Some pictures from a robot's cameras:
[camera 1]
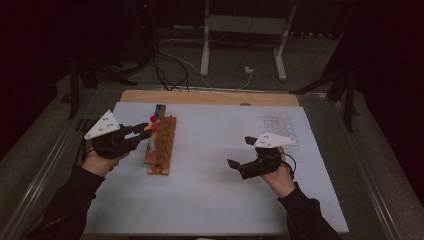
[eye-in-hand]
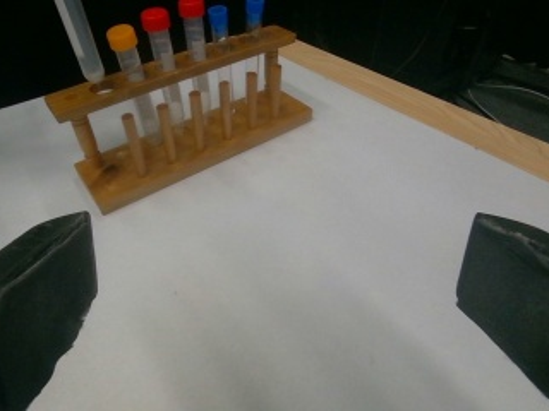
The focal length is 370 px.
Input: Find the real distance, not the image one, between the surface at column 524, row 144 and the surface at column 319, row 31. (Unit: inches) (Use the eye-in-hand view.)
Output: ~50.6 inches
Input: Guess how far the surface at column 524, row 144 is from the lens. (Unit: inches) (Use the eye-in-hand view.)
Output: ~16.7 inches
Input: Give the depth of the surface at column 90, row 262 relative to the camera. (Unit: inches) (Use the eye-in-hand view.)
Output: ~3.2 inches
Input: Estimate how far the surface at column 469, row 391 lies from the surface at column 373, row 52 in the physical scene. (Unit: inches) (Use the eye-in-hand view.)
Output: ~58.2 inches
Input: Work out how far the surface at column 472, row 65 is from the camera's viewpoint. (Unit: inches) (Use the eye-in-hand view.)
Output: ~59.9 inches
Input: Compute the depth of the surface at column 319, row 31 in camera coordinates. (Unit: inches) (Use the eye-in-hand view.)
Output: ~60.4 inches
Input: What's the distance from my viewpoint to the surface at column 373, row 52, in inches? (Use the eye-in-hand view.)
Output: ~58.7 inches
